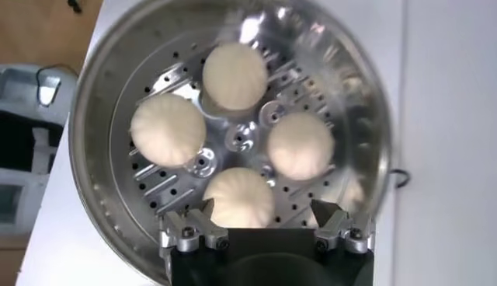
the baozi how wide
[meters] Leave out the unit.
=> 0.073
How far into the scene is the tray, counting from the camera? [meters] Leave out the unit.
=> 0.305
